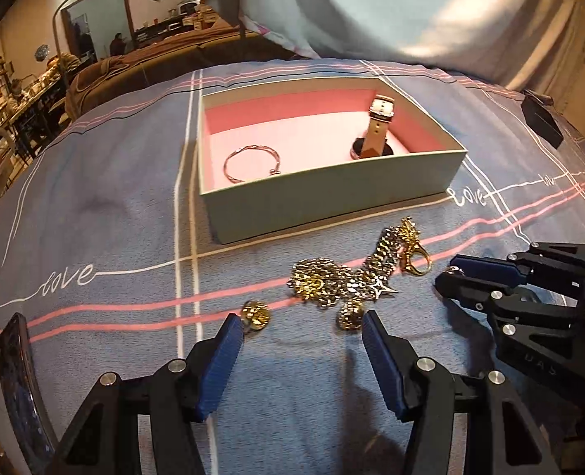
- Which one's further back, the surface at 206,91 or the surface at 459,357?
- The surface at 206,91
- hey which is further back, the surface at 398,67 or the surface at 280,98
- The surface at 398,67
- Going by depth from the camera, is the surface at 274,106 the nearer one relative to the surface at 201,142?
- No
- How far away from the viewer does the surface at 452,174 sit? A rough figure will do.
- 0.18 metres
